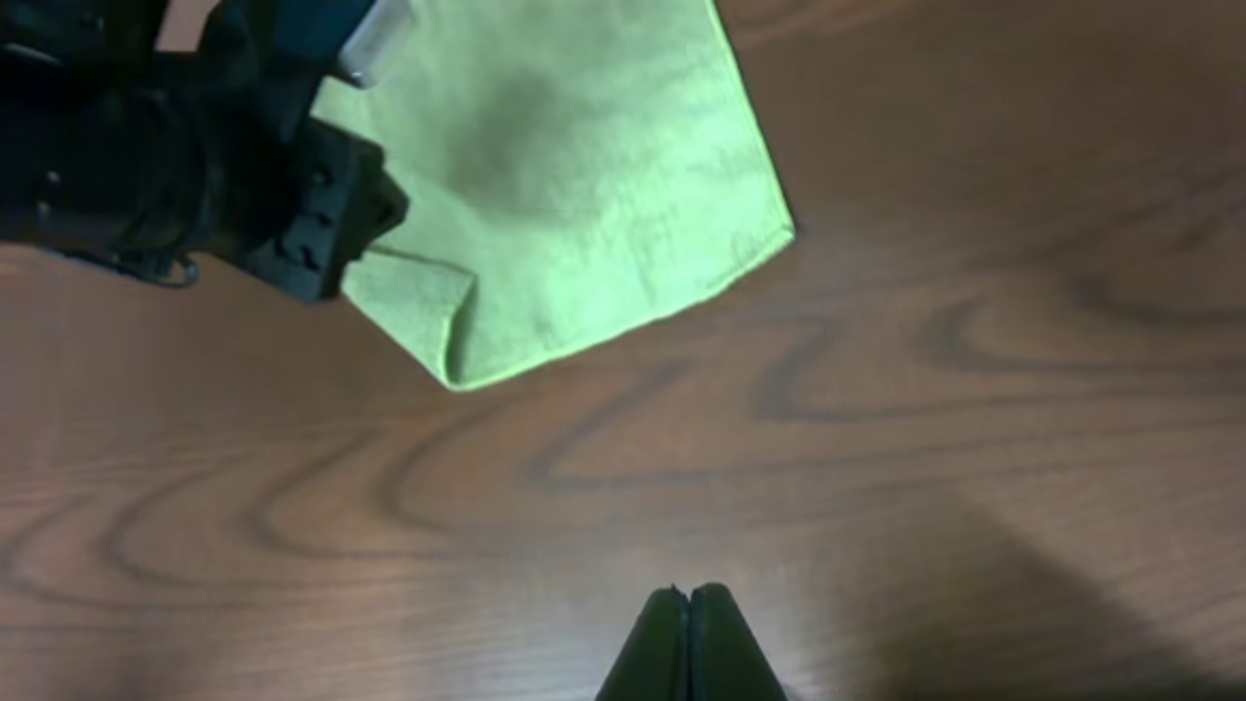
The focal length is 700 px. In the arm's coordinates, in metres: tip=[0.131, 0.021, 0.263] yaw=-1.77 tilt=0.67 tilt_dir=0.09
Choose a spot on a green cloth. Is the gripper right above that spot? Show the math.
Green cloth: at (554, 114)
Where the gripper would land: (799, 561)
Gap right in the image ≈ -0.145 m
Gap up in the image ≈ 0.271 m
Image right, in the arm's axes = (cos(yaw), sin(yaw)) = (cos(-1.77), sin(-1.77)) = (-0.198, -0.980)
Image up, in the arm's axes = (-sin(yaw), cos(yaw)) = (0.980, -0.198)
Move = gap right × image right + gap up × image up = -0.145 × (-0.198, -0.980) + 0.271 × (0.980, -0.198) = (0.294, 0.088) m
Target = tip + move = (0.131, 0.021) + (0.294, 0.088) = (0.425, 0.109) m
Length of the move = √(0.294² + 0.088²) = 0.307 m
Lined up (within 0.02 m)? 0.307 ≥ 0.02, so no
